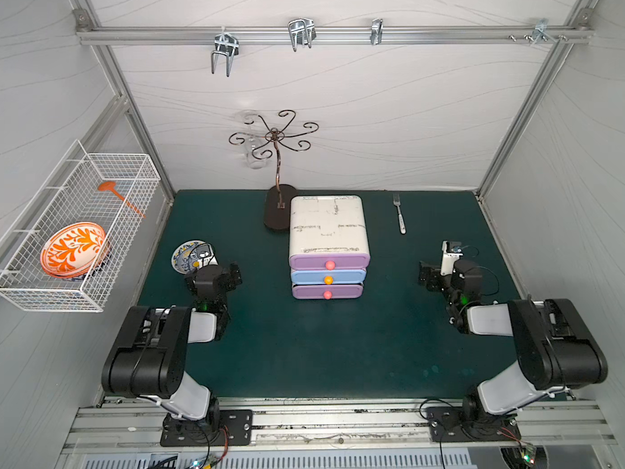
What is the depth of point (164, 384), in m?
0.447
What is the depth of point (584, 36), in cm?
80.7
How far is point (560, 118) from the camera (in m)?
0.898
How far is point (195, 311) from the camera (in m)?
0.591
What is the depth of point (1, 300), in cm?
56.0
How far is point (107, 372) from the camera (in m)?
0.449
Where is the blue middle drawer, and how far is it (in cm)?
(298, 277), 86.8 cm
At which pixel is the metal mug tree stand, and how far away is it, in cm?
(280, 201), 114.4 cm
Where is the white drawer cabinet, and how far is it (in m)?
(329, 224), 0.848 m
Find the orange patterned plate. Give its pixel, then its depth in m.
(74, 250), 0.650 m
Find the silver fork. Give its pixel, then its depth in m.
(396, 197), 1.215 m
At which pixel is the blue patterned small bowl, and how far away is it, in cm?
(180, 256), 100.3 cm
